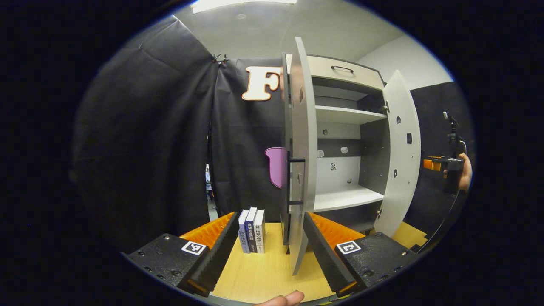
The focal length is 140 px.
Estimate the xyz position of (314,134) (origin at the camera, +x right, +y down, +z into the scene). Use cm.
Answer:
(6.9, -3.7, 20.8)

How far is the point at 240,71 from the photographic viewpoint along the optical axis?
2.489ft

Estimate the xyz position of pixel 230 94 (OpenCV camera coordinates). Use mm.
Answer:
(-262, -448, 779)

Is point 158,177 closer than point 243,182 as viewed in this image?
Yes

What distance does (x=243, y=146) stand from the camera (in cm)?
81.2

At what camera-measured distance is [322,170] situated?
2.370ft

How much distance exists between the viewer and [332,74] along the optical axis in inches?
17.48

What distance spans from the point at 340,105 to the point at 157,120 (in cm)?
96.0

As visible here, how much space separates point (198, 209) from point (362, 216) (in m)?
0.934

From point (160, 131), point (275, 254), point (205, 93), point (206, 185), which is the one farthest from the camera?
point (206, 185)

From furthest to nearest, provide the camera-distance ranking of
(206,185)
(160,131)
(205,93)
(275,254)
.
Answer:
(206,185)
(205,93)
(275,254)
(160,131)

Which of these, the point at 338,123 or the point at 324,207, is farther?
the point at 338,123

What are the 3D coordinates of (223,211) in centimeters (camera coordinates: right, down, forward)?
(-30.7, 41.0, 77.3)

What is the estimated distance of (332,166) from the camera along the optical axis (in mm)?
722

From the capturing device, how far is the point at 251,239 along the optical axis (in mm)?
514

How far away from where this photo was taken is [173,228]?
0.445m

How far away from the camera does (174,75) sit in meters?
0.366

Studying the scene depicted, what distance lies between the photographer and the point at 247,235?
20.08 inches

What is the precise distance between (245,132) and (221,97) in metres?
0.306

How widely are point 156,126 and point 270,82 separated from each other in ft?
2.331

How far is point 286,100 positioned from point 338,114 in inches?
10.68

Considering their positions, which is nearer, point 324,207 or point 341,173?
point 324,207

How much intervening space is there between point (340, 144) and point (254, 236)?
71.8 centimetres
